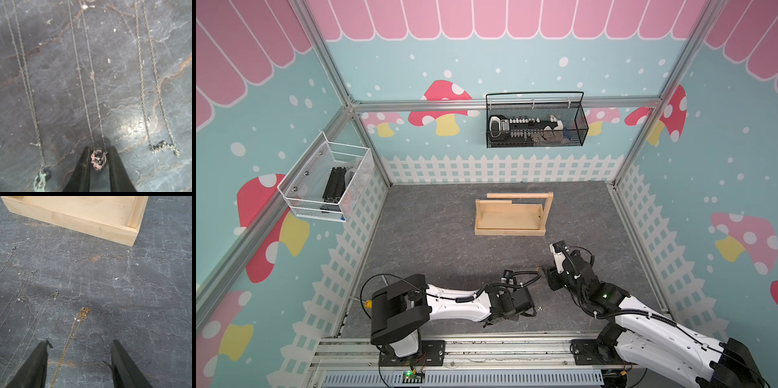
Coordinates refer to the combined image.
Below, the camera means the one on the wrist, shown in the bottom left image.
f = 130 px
In the camera on the hand, the pale wooden jewelry display stand at (76, 203) is how much up or down from the gripper center line in mm? Roughly is fine.
Nudge it 93 mm up.

What distance along the pointing axis separates the jaws from the pale wooden jewelry display stand at (76, 203) in mm? Roughly is fine.
Close to 304 mm.

teleop check: sideways distance from claw to the pale wooden jewelry display stand at (76, 203) in mm? Roughly is fine.
Roughly 7 mm left for the pale wooden jewelry display stand at (76, 203).

